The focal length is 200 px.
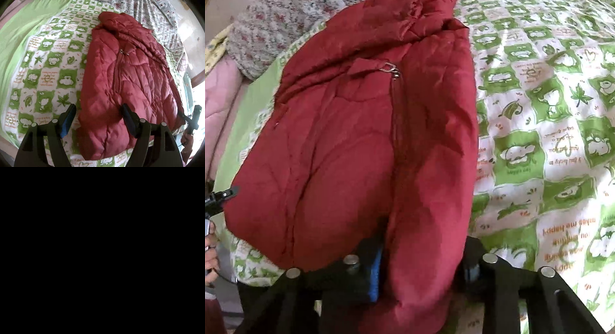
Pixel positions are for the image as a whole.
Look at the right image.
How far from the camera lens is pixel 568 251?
2.88 inches

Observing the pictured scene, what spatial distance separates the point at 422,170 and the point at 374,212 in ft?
0.221

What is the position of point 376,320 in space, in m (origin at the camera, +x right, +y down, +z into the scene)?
(-0.015, 0.068, 0.068)

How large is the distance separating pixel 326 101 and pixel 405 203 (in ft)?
0.874

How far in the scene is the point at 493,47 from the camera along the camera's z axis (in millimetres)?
207

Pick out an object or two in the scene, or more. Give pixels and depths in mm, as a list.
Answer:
- quilt (576, 142): 113 mm
- jacket (349, 142): 195 mm

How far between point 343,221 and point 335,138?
0.332ft

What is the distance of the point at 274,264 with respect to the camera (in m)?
0.220

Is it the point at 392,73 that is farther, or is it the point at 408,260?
the point at 392,73

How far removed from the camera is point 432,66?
6.94 inches

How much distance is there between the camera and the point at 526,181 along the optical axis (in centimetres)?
12.1

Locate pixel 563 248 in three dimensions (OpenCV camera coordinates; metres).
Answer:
(0.082, 0.044, 0.076)

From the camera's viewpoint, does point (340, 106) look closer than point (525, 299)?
No

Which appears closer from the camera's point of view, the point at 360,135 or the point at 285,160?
the point at 360,135

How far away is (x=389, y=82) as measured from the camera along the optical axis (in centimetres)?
22.3

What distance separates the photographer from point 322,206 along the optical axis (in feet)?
0.593

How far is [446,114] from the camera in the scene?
0.125m

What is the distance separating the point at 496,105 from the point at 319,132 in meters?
0.227
